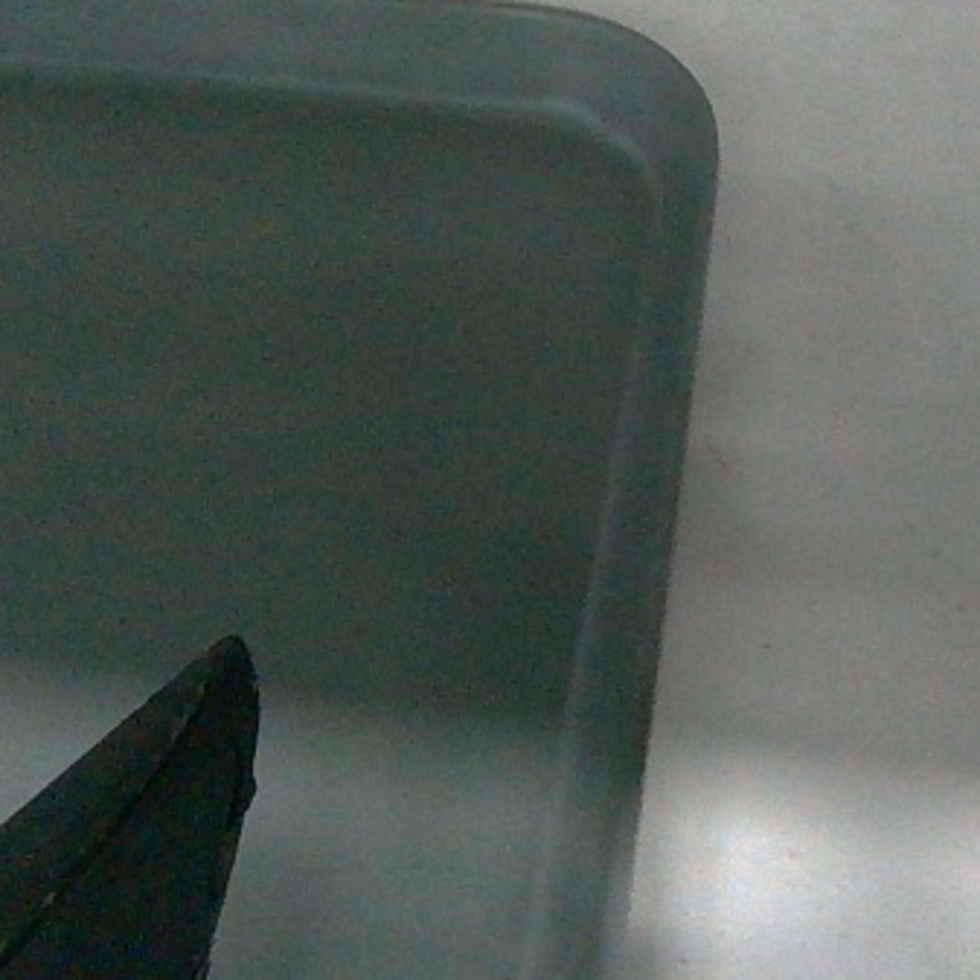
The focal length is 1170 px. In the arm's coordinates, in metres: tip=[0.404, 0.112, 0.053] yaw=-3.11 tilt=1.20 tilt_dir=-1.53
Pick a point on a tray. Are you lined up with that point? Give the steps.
Tray: at (138, 327)
Spot straight below the gripper: (710, 820)
Error right in the picture: about -0.084 m
Error up in the picture: about 0.072 m
Picture right, in the arm's axes = (cos(yaw), sin(yaw)) = (cos(-3.11), sin(-3.11)) = (-1.000, -0.032)
Picture up, in the arm's axes = (-sin(yaw), cos(yaw)) = (0.032, -1.000)
Move = error right * picture right + error up * picture up = -0.084 * (-1.000, -0.032) + 0.072 * (0.032, -1.000) = (0.086, -0.069) m
Target = tip + move = (0.404, 0.112) + (0.086, -0.069) = (0.490, 0.043) m
Length of the move = sqrt(0.086^2 + (-0.069)^2) = 0.110 m
Lined up (within 0.02 m)? 0.110 >= 0.02, so no
